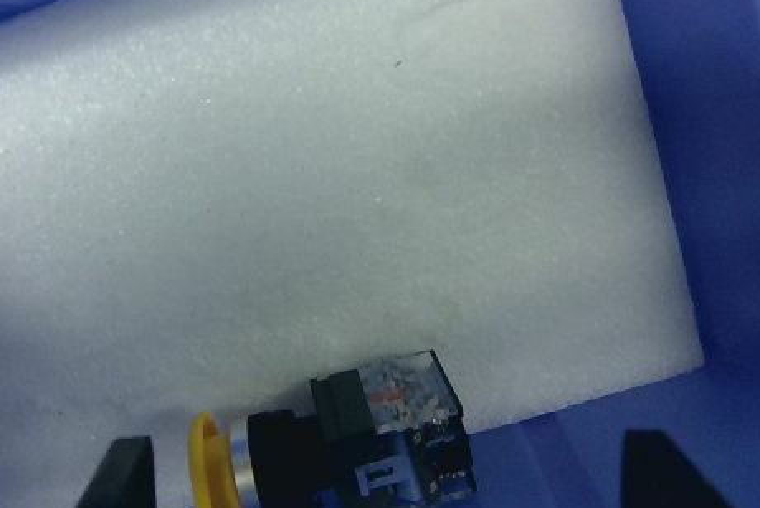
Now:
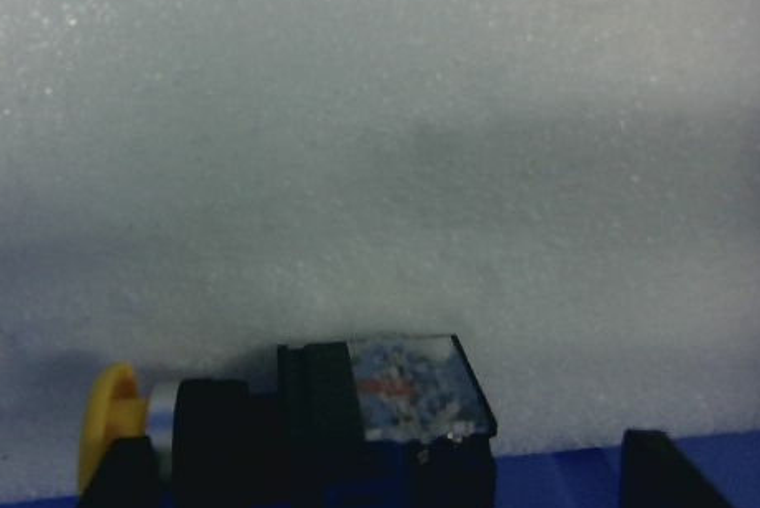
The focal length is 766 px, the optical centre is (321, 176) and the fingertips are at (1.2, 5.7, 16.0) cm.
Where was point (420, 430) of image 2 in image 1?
[412, 420]
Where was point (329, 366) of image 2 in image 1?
[347, 388]
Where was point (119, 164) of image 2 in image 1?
[177, 273]
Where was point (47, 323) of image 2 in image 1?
[144, 392]
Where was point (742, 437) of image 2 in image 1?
[651, 387]
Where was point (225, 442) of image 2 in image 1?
[285, 454]
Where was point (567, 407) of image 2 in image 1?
[523, 387]
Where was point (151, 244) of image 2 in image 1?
[208, 323]
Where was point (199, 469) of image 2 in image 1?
[270, 475]
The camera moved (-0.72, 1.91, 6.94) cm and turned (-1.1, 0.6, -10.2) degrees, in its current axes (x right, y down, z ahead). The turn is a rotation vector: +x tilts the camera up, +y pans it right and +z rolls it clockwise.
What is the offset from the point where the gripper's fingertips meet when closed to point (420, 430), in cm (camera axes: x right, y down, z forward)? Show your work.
In image 1: (412, 420)
Lens distortion: small
Corrected for the turn = (412, 420) rotated by (1.1, -0.6, 10.2) degrees = (360, 415)
Disparity in x = 360 − 420 = -60 px
Pixels from centre = 360 − 321 = 39 px
Depth = (focal length × move right − pixels from centre × move ahead) / disparity = (766 × (-0.72) − 39 × 6.94) / (-60) = (-551.52 − 270.66) / (-60) = -822.18 / (-60) = 13.7 cm
Right of the camera = (x − centre x) × depth / focal length = (420 − 321) × 13.7 / 766 = 1.8 cm
Down from the camera = (y − centre y) × depth / focal length = (430 − 176) × 13.7 / 766 = 4.5 cm
From the fingertips = (right, down, depth) − fingertips = (1.8, 4.5, 13.7) − (1.2, 5.7, 16.0) = (0.6, -1.2, -2.3) cm
If I closed now, would that point be between the fingertips? maybe
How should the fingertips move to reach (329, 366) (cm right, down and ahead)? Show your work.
In image 1: (347, 388)
Lens distortion: small
Corrected for the turn = (347, 388) rotated by (1.1, -0.6, 10.2) degrees = (302, 373)
Disparity in x = 302 − 329 = -27 px
Pixels from centre = 302 − 321 = -19 px
Depth = (focal length × move right − pixels from centre × move ahead) / disparity = (766 × (-0.72) − (-19) × 6.94) / (-27) = (-551.52 − (-131.86)) / (-27) = -419.66 / (-27) = 15.5 cm
Right of the camera = (x − centre x) × depth / focal length = (329 − 321) × 15.5 / 766 = 0.2 cm
Down from the camera = (y − centre y) × depth / focal length = (366 − 176) × 15.5 / 766 = 3.8 cm
From the fingertips = (right, down, depth) − fingertips = (0.2, 3.8, 15.5) − (1.2, 5.7, 16.0) = (-1.0, -1.9, -0.5) cm
If I closed now, would that point be between the fingertips? no
